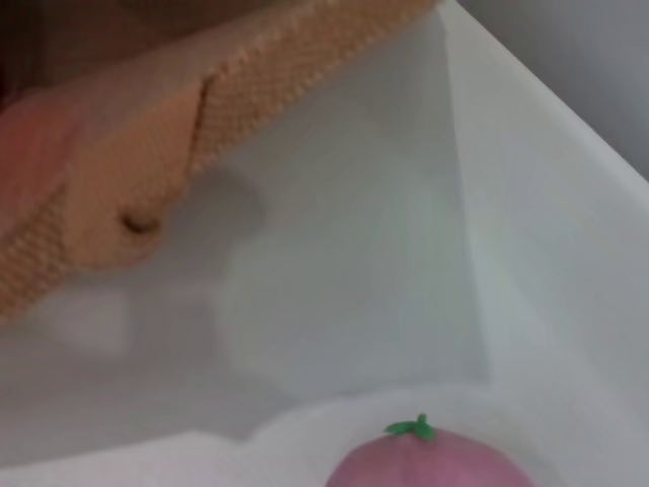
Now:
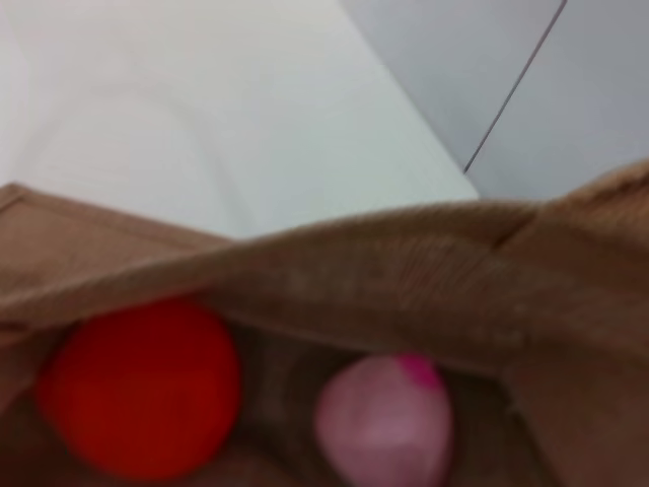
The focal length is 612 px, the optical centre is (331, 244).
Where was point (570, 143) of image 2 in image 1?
out of view
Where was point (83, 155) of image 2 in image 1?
out of view
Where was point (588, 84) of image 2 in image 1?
out of view
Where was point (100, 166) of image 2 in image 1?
out of view
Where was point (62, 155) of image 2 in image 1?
out of view
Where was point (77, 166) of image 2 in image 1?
out of view
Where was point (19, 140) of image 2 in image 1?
out of view
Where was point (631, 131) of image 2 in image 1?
out of view
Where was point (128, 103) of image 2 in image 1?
out of view
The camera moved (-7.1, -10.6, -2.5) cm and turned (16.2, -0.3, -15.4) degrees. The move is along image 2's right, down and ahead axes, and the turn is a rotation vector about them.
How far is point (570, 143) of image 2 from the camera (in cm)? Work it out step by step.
In image 1: out of view, so can't triangulate
Depth by eye ≈ 40.8 cm
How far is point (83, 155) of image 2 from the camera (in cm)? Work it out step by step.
In image 1: out of view, so can't triangulate
Depth by eye ≈ 42.7 cm
